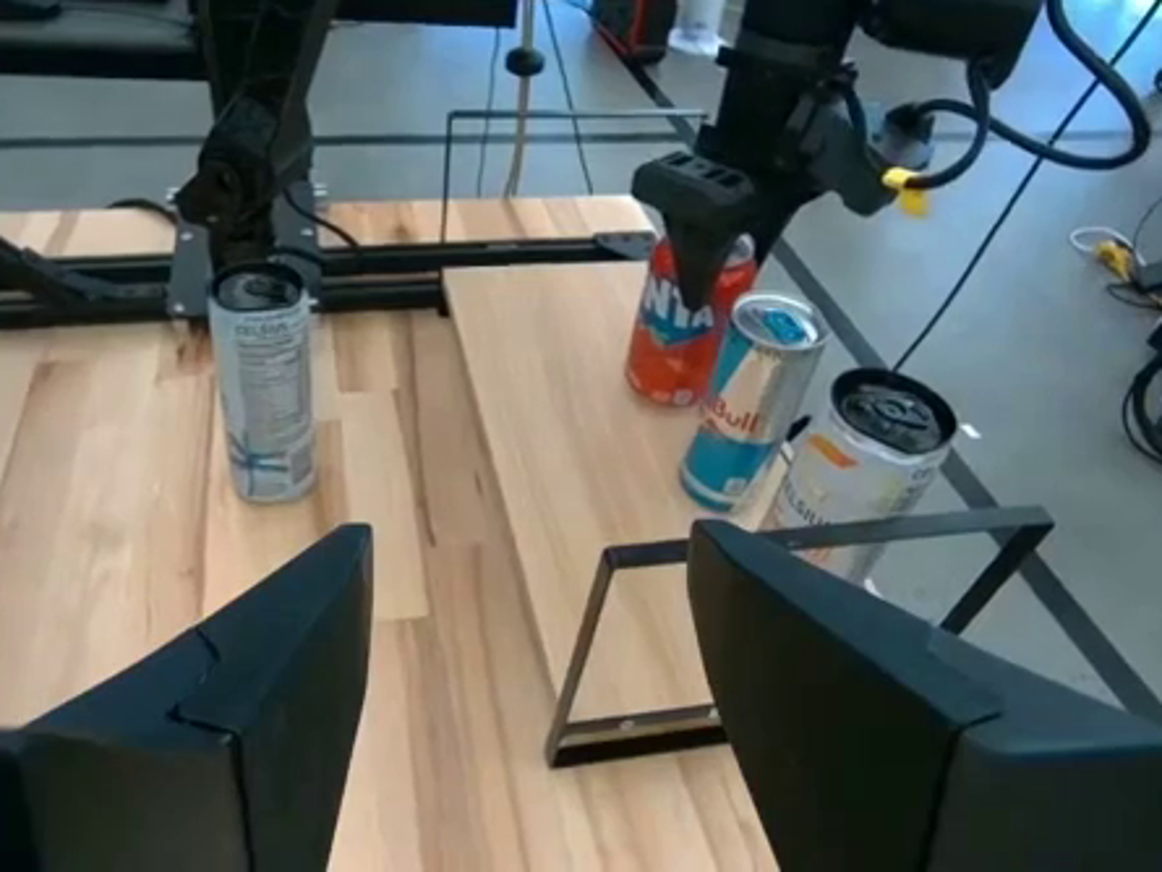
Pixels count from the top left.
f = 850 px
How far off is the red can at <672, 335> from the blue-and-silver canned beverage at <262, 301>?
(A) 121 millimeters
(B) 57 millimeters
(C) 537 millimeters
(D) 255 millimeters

D

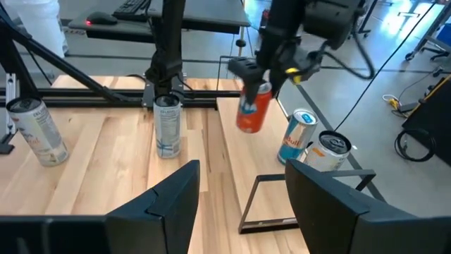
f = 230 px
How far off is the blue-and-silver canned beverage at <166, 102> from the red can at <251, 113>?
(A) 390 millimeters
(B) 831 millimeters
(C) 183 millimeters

C

